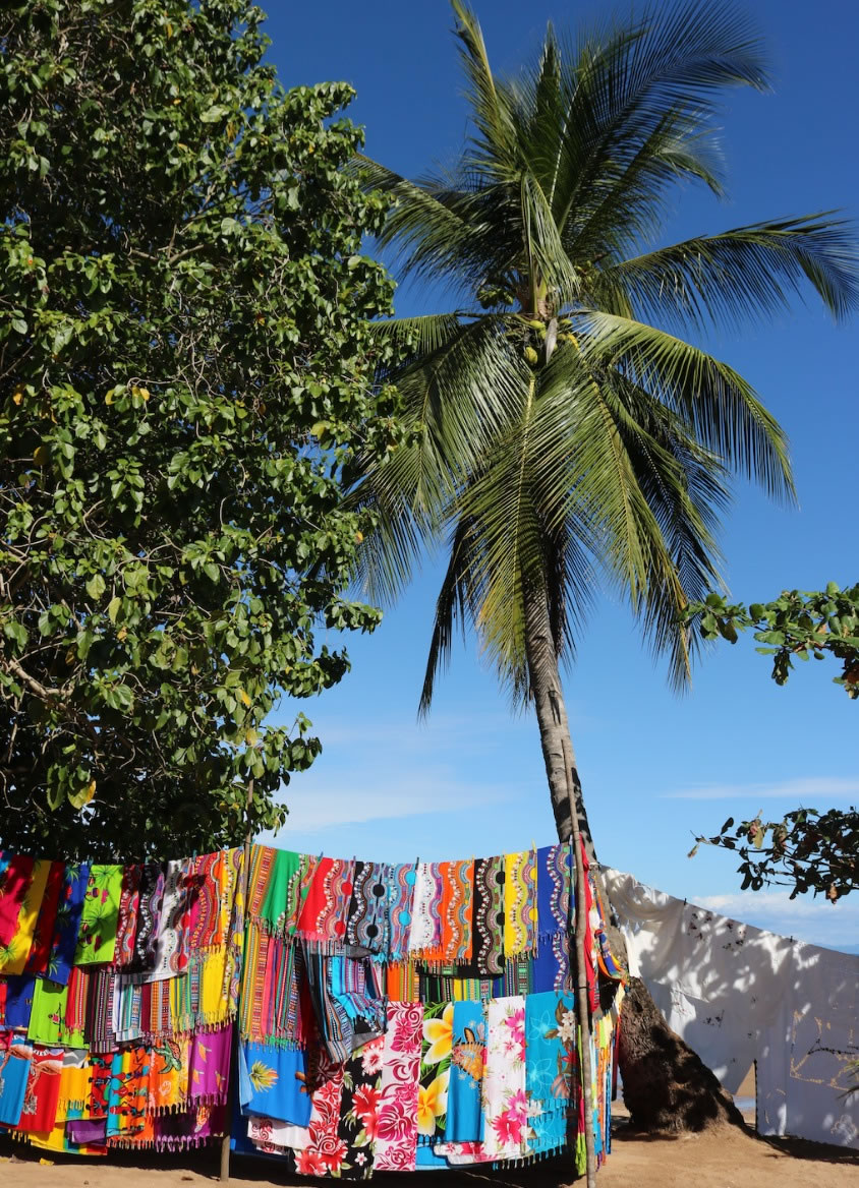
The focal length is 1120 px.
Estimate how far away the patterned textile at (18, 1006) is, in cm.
772.7
